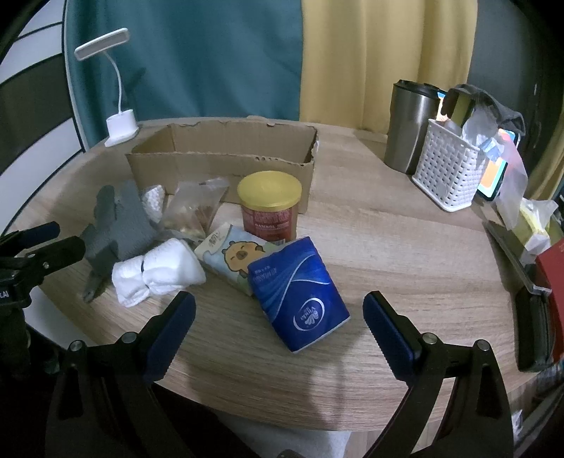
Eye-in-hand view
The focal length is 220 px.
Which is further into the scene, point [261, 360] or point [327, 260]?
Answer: Point [327, 260]
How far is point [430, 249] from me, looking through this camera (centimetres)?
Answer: Approx. 22.0 cm
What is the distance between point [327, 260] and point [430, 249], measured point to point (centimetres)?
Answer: Approx. 13.9 cm
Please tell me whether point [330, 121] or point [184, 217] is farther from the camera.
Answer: Point [330, 121]
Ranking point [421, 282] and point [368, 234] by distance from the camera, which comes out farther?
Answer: Point [368, 234]
